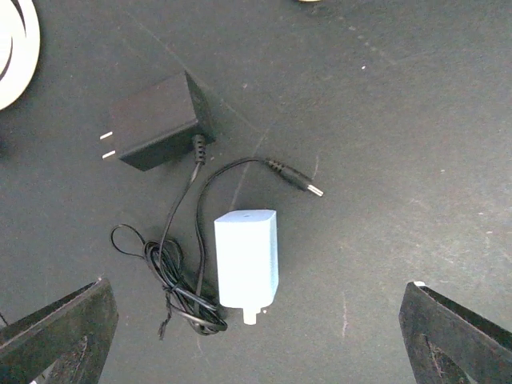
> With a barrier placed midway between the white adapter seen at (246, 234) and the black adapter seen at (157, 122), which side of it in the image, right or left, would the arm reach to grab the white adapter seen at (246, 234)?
Right
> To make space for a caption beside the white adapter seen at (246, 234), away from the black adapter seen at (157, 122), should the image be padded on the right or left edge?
Right
